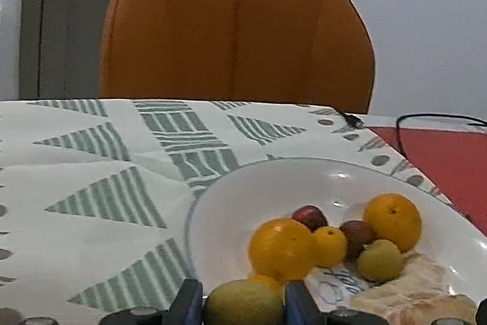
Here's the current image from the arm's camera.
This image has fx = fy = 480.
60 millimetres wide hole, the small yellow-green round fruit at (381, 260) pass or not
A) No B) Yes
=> B
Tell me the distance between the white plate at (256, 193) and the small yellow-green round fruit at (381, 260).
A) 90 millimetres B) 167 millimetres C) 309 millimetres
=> A
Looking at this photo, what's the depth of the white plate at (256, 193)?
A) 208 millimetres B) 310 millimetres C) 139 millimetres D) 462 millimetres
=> B
